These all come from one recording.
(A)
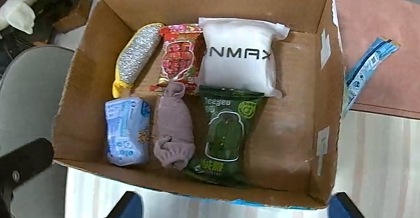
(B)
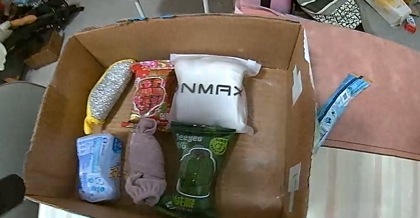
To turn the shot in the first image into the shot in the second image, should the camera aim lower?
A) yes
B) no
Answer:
B
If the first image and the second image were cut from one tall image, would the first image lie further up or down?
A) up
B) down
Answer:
B
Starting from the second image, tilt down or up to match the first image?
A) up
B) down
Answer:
B
